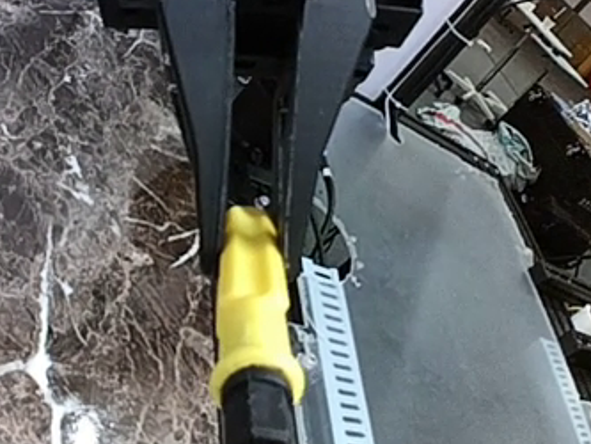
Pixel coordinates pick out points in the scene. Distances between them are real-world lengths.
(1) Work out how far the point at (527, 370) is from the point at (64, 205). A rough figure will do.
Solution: 20 inches
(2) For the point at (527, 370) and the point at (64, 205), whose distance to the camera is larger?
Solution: The point at (527, 370)
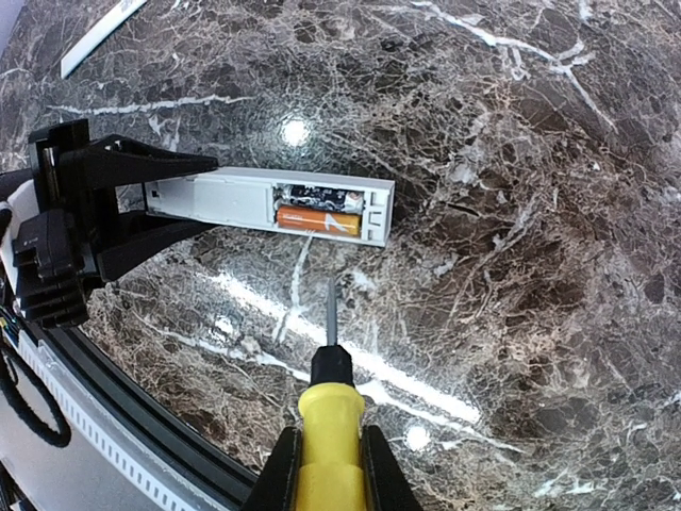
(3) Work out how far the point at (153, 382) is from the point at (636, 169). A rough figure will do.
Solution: 14 inches
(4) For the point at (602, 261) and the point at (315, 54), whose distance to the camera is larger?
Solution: The point at (315, 54)
